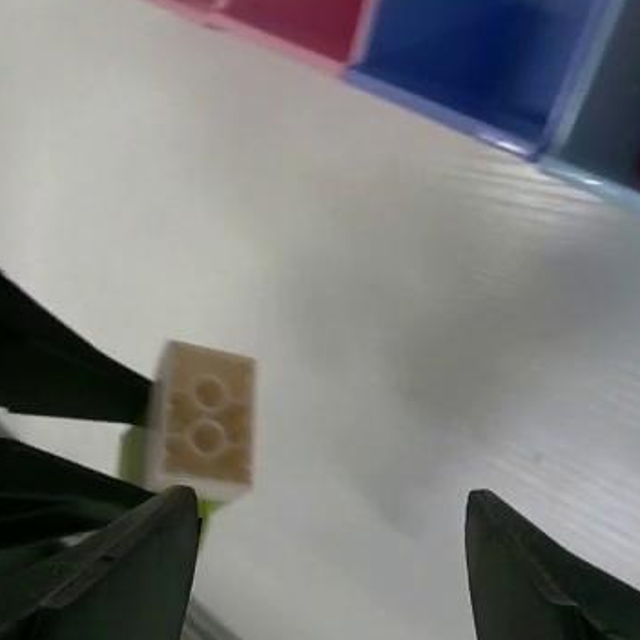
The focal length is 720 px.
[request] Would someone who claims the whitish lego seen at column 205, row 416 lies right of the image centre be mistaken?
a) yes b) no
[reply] a
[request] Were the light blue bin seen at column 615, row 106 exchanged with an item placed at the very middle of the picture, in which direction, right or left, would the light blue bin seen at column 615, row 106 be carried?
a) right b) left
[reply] b
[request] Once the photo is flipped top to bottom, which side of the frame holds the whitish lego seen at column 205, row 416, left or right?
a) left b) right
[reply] a
